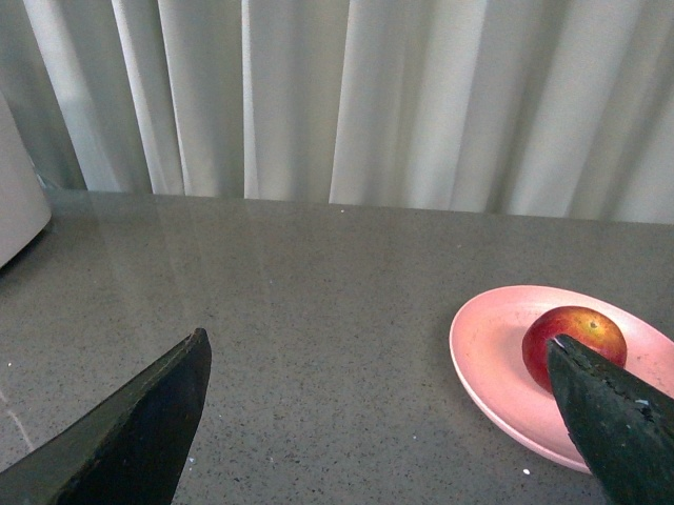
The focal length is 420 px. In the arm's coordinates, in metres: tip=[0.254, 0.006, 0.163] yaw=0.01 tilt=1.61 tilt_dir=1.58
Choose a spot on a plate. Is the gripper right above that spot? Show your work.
Plate: at (495, 359)
Going straight down, the gripper lands: below the picture
Error right in the picture ≈ 0.157 m
Error up in the picture ≈ 0.242 m
Picture right, in the arm's axes = (cos(yaw), sin(yaw)) = (cos(0.01), sin(0.01)) = (1.000, 0.010)
Picture up, in the arm's axes = (-sin(yaw), cos(yaw)) = (-0.010, 1.000)
Move = error right · picture right + error up · picture up = 0.157 · (1.000, 0.010) + 0.242 · (-0.010, 1.000) = (0.155, 0.244) m
Goal = tip + move = (0.254, 0.006) + (0.155, 0.244) = (0.409, 0.250) m
Distance to move = √(0.155² + 0.244²) = 0.289 m
Lined up (within 0.02 m)? 0.289 ≥ 0.02, so no
